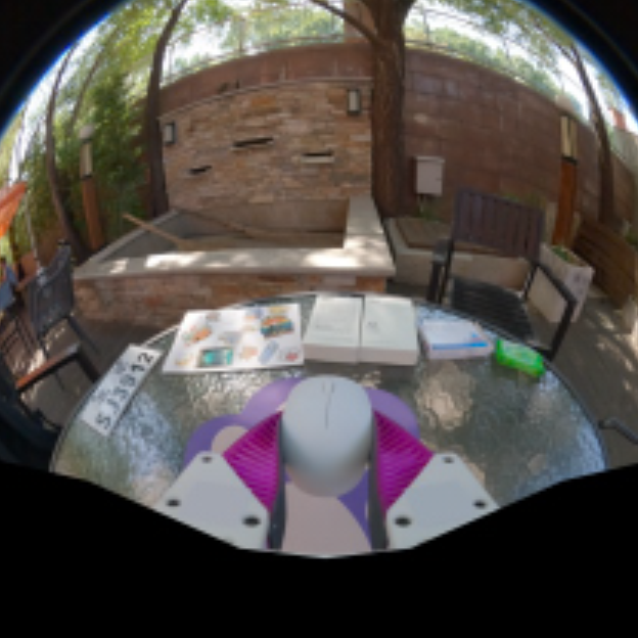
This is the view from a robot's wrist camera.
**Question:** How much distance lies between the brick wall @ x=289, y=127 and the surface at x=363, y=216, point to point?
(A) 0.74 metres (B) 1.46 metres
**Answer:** (B)

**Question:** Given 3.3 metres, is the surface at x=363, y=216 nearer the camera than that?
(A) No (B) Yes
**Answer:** (B)

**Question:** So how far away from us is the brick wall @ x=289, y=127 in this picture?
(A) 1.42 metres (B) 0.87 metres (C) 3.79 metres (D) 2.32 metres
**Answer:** (D)

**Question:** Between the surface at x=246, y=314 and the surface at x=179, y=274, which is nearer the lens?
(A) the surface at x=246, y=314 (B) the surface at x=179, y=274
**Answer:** (A)

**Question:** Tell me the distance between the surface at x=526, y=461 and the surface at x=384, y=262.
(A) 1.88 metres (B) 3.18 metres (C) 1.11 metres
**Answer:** (C)

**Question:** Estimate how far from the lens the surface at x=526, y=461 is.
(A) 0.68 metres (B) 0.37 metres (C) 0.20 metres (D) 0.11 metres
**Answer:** (C)

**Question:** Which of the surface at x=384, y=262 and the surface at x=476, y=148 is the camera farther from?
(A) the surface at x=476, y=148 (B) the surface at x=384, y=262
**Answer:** (A)

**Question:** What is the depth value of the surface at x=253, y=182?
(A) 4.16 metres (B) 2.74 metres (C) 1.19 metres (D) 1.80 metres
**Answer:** (B)

